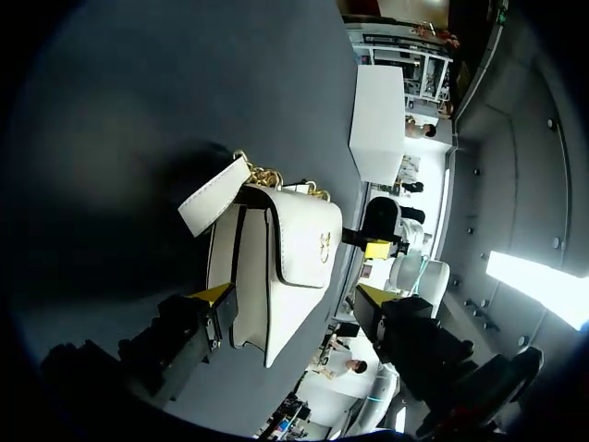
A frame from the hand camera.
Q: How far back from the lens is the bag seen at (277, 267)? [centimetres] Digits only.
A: 12.0
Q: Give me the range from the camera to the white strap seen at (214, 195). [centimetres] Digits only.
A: 9.4
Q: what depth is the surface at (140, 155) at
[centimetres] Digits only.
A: 7.8
